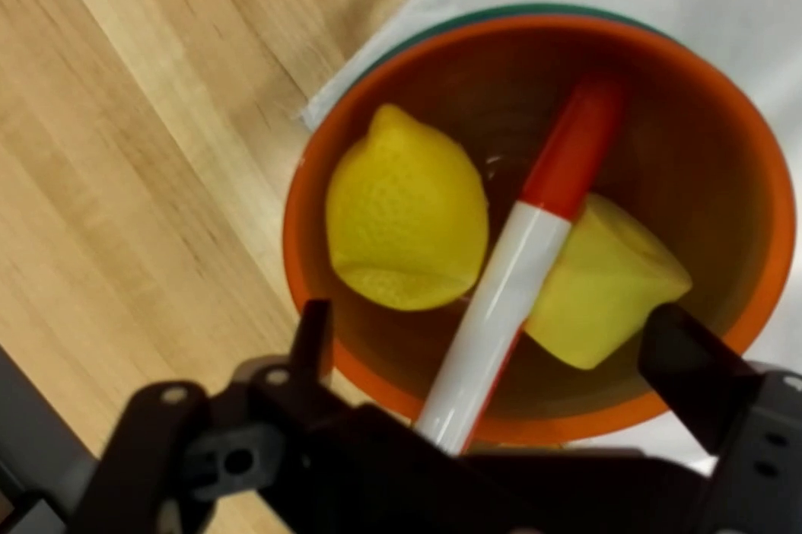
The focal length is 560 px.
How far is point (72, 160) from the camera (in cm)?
23.8
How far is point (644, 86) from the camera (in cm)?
15.7
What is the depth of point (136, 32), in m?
0.206
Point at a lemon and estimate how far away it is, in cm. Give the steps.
Position in the image: (616, 274)
Endpoints: (557, 257), (642, 327)
Size in the image = √((642 − 557)² + (327 − 257)²) = 110 px
True size ≈ 3.1 cm
Distance from the camera = focal length × true size ÷ size in the image = 560 × 3.1 ÷ 110 = 15.8 cm
